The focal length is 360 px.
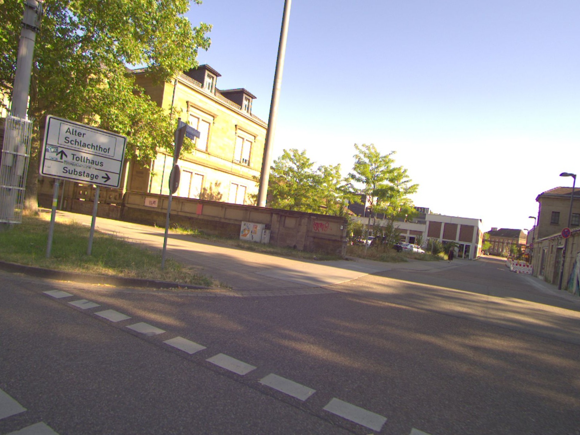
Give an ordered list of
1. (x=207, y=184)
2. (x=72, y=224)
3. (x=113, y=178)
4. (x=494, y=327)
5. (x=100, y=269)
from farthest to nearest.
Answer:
(x=207, y=184) → (x=72, y=224) → (x=113, y=178) → (x=100, y=269) → (x=494, y=327)

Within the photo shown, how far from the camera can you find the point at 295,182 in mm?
24691

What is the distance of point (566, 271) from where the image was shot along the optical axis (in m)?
21.2

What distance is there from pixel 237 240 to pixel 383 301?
7.81 m

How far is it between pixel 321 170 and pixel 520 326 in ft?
59.7

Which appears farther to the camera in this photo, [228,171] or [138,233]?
[228,171]

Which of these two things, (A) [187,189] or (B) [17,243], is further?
(A) [187,189]

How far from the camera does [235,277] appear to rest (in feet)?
27.2

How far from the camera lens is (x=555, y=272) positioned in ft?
82.7

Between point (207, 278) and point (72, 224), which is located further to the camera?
point (72, 224)

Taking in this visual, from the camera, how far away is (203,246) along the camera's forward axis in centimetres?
1302

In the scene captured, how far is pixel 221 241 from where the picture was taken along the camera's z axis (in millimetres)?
15029

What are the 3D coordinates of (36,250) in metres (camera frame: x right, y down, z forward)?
(-5.76, 0.72, 8.15)

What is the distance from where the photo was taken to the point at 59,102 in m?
16.9

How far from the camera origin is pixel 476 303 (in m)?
8.37

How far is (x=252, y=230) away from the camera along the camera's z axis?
642 inches

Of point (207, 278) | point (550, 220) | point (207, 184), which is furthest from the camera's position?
point (550, 220)

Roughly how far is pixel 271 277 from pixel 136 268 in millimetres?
3105

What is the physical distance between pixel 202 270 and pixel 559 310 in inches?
345

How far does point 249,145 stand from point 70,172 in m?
24.5

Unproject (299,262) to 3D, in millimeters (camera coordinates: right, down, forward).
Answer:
(324, 1415, 11645)

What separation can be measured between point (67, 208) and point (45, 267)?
20.2 metres

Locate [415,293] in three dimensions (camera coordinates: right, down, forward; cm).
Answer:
(305, 178, 865)
